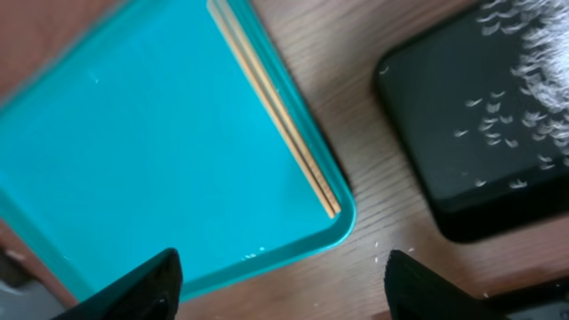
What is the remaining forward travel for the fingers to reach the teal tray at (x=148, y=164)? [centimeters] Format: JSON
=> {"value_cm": 22.3}
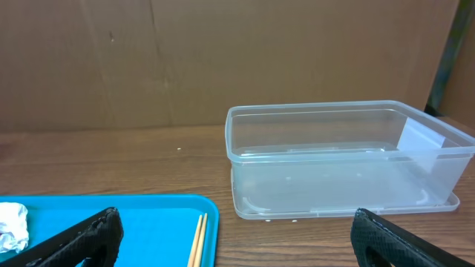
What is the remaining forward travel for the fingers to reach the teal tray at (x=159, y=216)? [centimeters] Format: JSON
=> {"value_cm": 19.2}
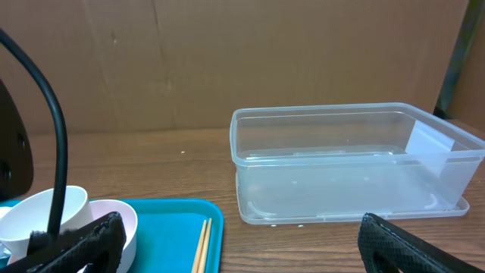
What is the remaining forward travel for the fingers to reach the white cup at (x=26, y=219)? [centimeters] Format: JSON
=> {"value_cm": 11.3}
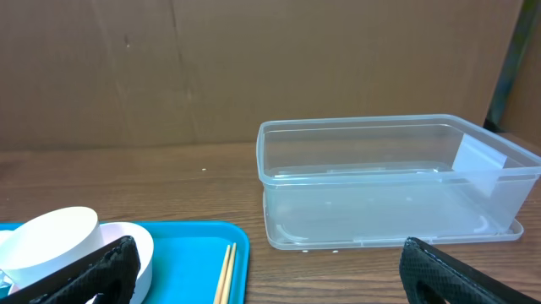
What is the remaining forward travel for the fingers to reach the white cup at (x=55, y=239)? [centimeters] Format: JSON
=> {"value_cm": 11.4}
